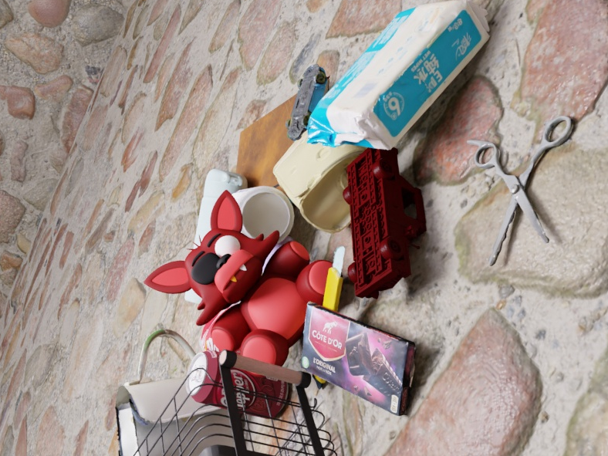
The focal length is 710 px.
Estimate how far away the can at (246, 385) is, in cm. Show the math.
Edge pixels: (188, 370), (283, 410)
True span across the line of sight ≈ 12.3 cm
Apparent span = sqrt((283 - 188)^2 + (410 - 370)^2) = 103 px
Depth = focal length * true span / apparent span = 710 * 12.3 / 103 = 84.8 cm
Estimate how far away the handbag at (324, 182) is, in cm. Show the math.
Edge pixels: (346, 144), (324, 231)
True span across the line of sight ≈ 11.0 cm
Apparent span = sqrt((346 - 324)^2 + (231 - 144)^2) = 90 px
Depth = focal length * true span / apparent span = 710 * 11.0 / 90 = 86.8 cm
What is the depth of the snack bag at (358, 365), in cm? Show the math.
Edge pixels: (302, 338), (411, 380)
True span across the line of sight ≈ 11.8 cm
Apparent span = sqrt((411 - 302)^2 + (380 - 338)^2) = 117 px
Depth = focal length * true span / apparent span = 710 * 11.8 / 117 = 71.6 cm
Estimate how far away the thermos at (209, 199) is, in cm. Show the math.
Edge pixels: (235, 173), (184, 298)
True span across the line of sight ≈ 20.7 cm
Apparent span = sqrt((235 - 184)^2 + (298 - 173)^2) = 135 px
Depth = focal length * true span / apparent span = 710 * 20.7 / 135 = 108.9 cm
